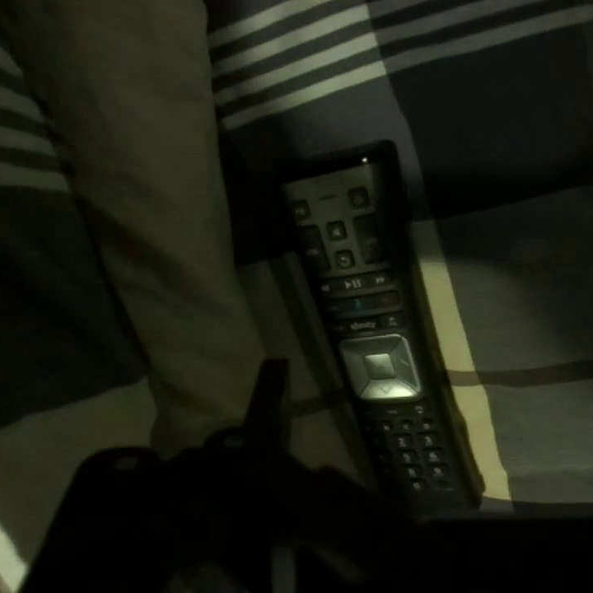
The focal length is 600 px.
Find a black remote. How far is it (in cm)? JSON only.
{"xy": [343, 190], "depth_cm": 24.4}
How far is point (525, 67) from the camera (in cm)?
22.3
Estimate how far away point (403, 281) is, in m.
0.26
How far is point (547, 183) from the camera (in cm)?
23.8
